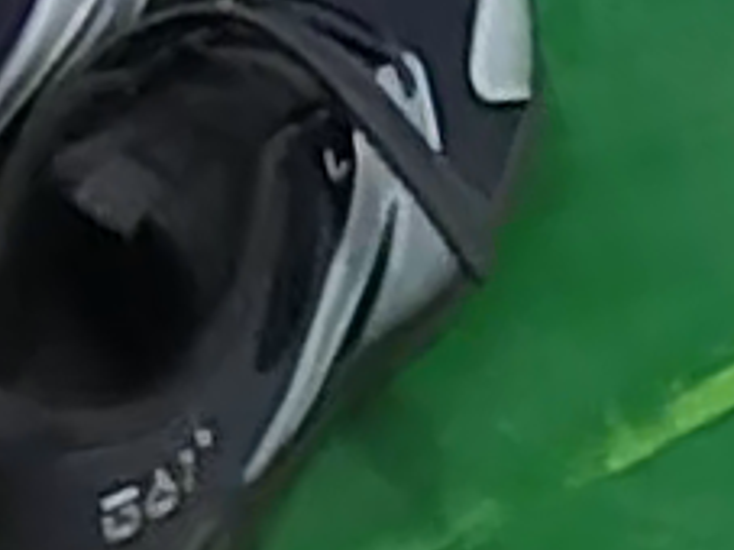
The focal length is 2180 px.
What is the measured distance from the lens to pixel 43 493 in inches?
17.78

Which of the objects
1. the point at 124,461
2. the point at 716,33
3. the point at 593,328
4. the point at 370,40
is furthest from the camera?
the point at 716,33

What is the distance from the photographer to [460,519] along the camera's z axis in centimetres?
55.6

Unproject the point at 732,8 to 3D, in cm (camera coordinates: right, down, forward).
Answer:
(11.0, -8.0, 66.4)

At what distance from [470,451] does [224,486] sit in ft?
0.29

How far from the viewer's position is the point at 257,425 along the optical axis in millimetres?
499

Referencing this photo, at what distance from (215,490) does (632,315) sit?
0.15 metres

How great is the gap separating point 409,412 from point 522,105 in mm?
91

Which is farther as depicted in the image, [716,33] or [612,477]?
[716,33]

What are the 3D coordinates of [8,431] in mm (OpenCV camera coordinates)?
(-72, 32, 435)

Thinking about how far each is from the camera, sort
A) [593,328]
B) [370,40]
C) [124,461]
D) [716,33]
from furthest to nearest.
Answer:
1. [716,33]
2. [593,328]
3. [370,40]
4. [124,461]

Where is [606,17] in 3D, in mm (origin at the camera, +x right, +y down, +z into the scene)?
(72, -78, 663)

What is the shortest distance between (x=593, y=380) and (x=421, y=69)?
0.314ft

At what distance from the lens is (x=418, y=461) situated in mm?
562

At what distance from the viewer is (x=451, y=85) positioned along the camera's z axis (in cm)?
57.3

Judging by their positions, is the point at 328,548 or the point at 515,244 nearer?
the point at 328,548

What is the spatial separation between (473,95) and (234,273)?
12.4 cm

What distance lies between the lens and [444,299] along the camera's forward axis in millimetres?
571

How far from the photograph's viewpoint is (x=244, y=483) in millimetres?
507

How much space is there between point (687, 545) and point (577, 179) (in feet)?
0.39

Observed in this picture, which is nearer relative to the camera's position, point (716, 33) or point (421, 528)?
point (421, 528)

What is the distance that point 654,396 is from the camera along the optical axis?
0.58m

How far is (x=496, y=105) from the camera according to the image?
0.59m
